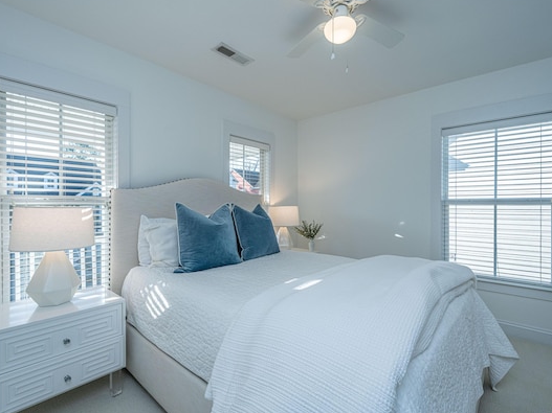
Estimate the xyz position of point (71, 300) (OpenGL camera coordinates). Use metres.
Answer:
(-1.34, -0.62, -1.83)

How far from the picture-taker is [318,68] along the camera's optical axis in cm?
273

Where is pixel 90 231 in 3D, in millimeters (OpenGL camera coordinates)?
(-1181, -160, -1773)

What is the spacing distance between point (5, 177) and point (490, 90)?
14.0 ft

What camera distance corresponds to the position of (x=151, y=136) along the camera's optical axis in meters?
2.64

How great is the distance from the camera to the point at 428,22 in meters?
2.07

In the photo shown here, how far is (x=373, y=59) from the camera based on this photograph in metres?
2.56

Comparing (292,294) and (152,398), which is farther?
(152,398)

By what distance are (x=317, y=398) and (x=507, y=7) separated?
8.67 ft

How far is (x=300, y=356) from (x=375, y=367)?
25 cm

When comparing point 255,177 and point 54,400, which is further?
point 255,177

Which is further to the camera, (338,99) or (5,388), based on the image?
(338,99)

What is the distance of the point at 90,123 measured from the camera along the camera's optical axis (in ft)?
7.45

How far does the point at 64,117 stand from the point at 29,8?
0.72m

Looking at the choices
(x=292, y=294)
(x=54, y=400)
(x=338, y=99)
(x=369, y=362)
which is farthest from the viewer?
(x=338, y=99)

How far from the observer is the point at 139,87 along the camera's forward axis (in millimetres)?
2559

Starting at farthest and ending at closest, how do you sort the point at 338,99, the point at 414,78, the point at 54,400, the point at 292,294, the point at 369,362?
the point at 338,99 > the point at 414,78 > the point at 54,400 > the point at 292,294 > the point at 369,362

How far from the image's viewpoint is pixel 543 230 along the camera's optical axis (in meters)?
2.67

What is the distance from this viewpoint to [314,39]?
185 centimetres

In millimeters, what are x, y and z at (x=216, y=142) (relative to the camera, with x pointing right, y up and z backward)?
(-693, 737, -3235)

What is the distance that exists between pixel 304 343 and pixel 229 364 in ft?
1.13

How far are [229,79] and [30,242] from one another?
2295mm

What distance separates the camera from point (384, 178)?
3567mm
